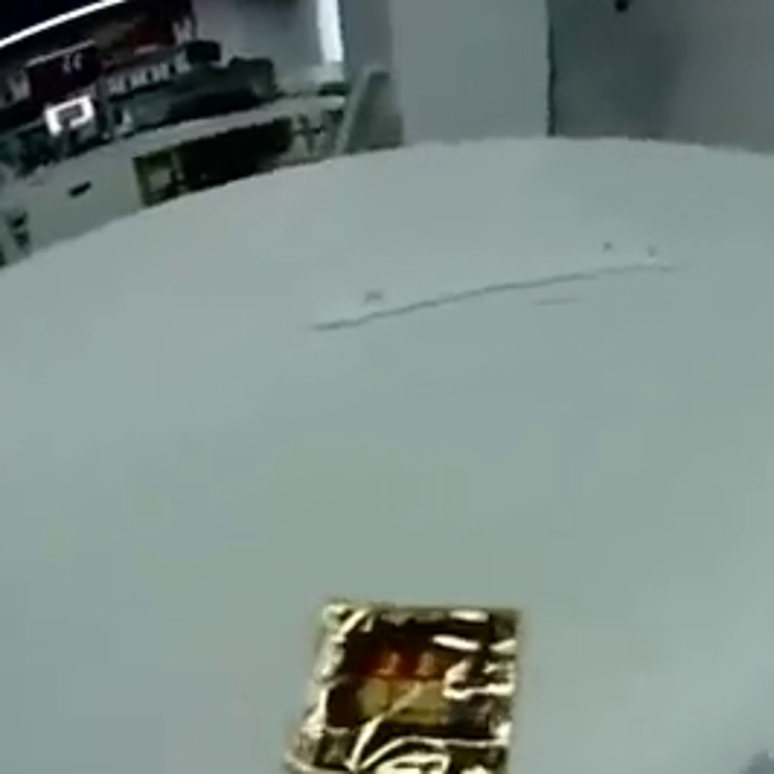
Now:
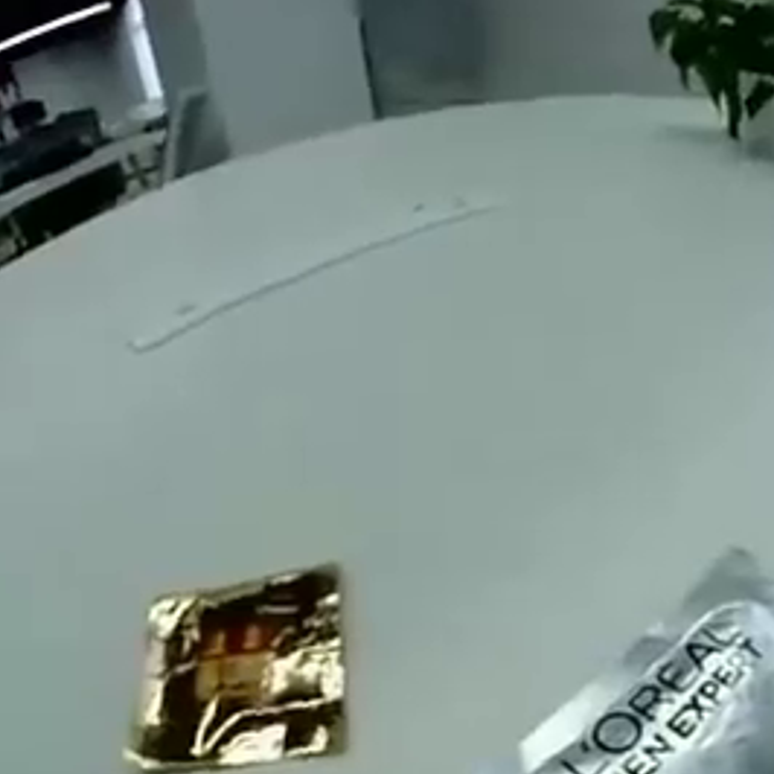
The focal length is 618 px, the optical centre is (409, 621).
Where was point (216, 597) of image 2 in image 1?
[392, 615]
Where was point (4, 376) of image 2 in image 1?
[167, 320]
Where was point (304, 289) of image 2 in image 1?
[493, 309]
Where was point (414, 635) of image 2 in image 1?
[579, 701]
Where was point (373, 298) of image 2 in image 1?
[563, 337]
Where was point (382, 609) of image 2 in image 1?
[551, 666]
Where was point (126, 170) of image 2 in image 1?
[295, 127]
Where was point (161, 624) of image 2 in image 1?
[332, 628]
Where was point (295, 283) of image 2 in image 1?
[484, 300]
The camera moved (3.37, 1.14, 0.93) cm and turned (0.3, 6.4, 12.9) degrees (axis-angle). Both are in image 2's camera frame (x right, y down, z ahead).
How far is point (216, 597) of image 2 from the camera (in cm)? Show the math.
Same point in image 1: (392, 615)
Lens distortion: small
With the camera's turn undone = (392, 615) rotated by (-0.3, -6.4, -12.9) degrees = (322, 630)
Disparity in x = 322 − 216 = 106 px
Pixels from centre = 322 − 409 = -87 px
Depth = (focal length × move right − pixels from centre × move ahead) ÷ disparity = (618 × 3.37 − (-87) × 0.93) ÷ 106 = (2082.66 − (-80.91)) ÷ 106 = 2163.57 ÷ 106 = 20.4 cm
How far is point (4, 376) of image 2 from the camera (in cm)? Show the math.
Same point in image 1: (167, 320)
Lens distortion: too large to triangulate
Depth by eye ≈ 35.2 cm
